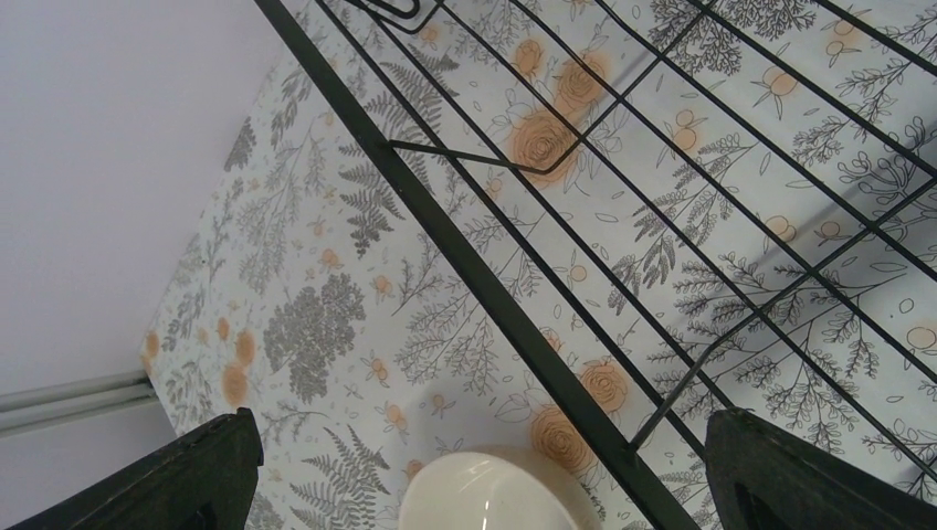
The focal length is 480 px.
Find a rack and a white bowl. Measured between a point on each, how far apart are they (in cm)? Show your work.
Rack: pixel (408, 187), depth ≈ 13.0 cm
White bowl: pixel (493, 488), depth ≈ 28.5 cm
Difference in the image plane ≈ 15.8 cm
Depth difference = 28.5 - 13.0 = 15.5 cm
Straight-line distance = sqrt(difference in the image plane^2 + depth difference^2) = sqrt(15.8^2 + 15.5^2) = 22.1 cm
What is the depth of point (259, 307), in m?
0.430
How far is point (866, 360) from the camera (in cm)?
20.5
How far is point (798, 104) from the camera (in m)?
0.217
